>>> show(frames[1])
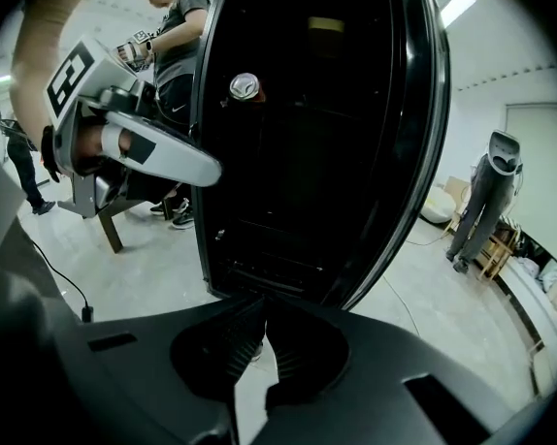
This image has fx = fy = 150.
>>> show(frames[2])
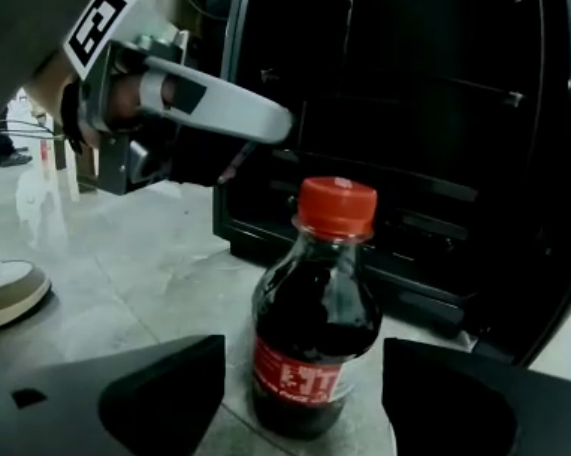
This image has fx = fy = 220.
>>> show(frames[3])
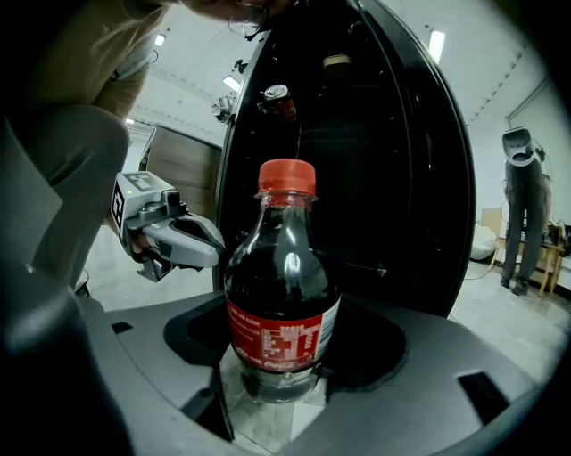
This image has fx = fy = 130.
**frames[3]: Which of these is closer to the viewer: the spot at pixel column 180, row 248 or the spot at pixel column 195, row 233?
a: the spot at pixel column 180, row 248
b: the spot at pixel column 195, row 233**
a

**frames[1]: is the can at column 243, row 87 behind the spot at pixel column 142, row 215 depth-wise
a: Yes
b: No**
b

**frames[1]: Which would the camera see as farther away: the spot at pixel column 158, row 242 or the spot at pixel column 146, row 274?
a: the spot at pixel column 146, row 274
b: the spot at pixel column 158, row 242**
b

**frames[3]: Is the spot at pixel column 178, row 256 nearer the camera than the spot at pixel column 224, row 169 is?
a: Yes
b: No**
a

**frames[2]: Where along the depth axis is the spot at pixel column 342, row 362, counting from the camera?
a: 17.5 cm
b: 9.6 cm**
b

